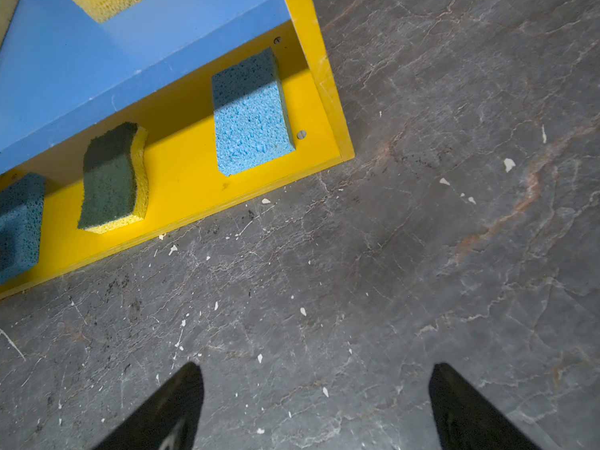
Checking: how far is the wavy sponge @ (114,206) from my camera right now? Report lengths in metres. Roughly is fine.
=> 0.27 metres from the camera.
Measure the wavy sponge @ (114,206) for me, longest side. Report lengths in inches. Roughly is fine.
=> Estimated 4 inches.
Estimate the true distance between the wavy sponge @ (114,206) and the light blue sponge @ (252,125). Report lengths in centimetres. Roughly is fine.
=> Around 16 centimetres.
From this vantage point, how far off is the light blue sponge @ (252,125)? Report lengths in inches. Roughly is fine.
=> Estimated at 10 inches.
